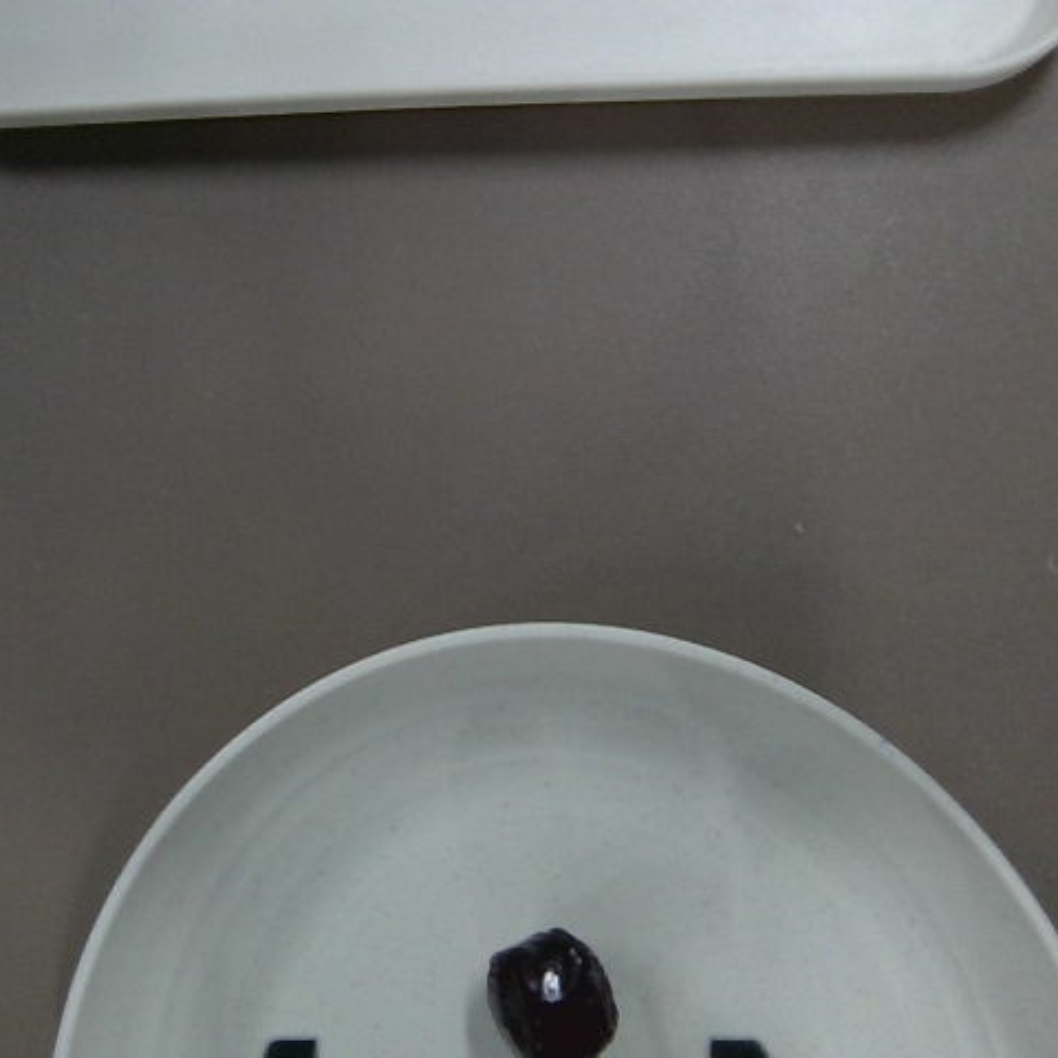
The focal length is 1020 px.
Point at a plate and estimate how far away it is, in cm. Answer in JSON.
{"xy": [380, 836], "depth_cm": 22.0}
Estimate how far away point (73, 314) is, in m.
0.26
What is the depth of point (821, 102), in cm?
24.3
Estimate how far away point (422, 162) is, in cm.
25.3
